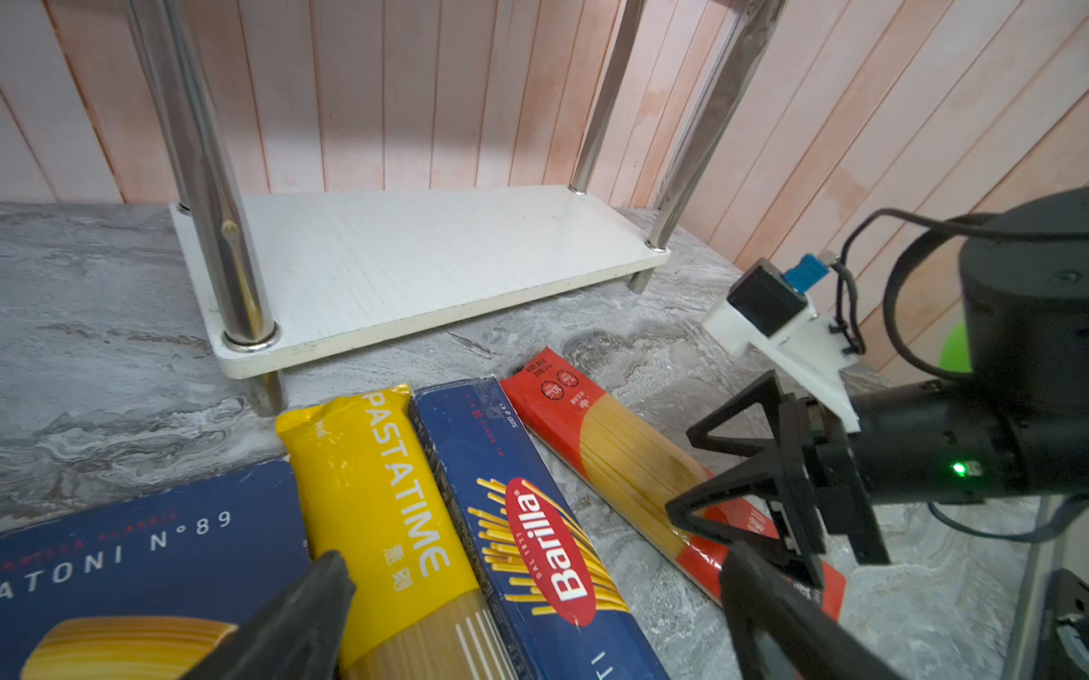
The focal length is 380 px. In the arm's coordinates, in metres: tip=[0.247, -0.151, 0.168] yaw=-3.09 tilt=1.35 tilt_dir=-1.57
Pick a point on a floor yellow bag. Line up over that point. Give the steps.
Floor yellow bag: pixel (378, 489)
Spot straight below the gripper: below the picture
Gap right in the picture ≈ -0.064 m
Gap up in the picture ≈ 0.086 m
Picture right, in the arm's axes = (cos(yaw), sin(yaw)) = (cos(-3.09), sin(-3.09)) = (-0.999, -0.052)
Picture up, in the arm's axes = (-sin(yaw), cos(yaw)) = (0.052, -0.999)
Move = gap right × picture right + gap up × picture up = -0.064 × (-0.999, -0.052) + 0.086 × (0.052, -0.999) = (0.068, -0.083) m
Goal = tip + move = (0.247, -0.151) + (0.068, -0.083) = (0.315, -0.234) m
Distance to move = √(0.068² + (-0.083)²) = 0.107 m
Lined up already (within 0.02 m)? 0.107 ≥ 0.02, so no
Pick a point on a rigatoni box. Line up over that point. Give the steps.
Rigatoni box: pixel (148, 560)
Spot straight below the gripper: below the picture
Gap right in the picture ≈ -0.135 m
Gap up in the picture ≈ 0.028 m
Picture right, in the arm's axes = (cos(yaw), sin(yaw)) = (cos(-3.09), sin(-3.09)) = (-0.999, -0.052)
Picture up, in the arm's axes = (-sin(yaw), cos(yaw)) = (0.052, -0.999)
Move = gap right × picture right + gap up × picture up = -0.135 × (-0.999, -0.052) + 0.028 × (0.052, -0.999) = (0.136, -0.021) m
Goal = tip + move = (0.247, -0.151) + (0.136, -0.021) = (0.383, -0.172) m
Distance to move = √(0.136² + (-0.021)²) = 0.138 m
Lined up already (within 0.02 m)? 0.138 ≥ 0.02, so no
